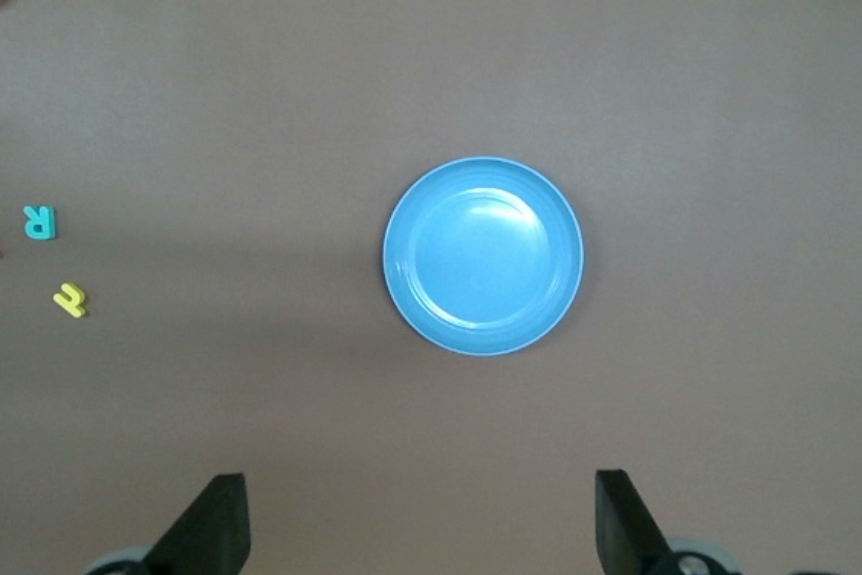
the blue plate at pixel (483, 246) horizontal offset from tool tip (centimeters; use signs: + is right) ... 3.7
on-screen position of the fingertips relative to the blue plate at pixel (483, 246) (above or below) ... below
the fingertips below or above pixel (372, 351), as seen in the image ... below
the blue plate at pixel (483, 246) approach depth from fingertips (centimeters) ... 44.3
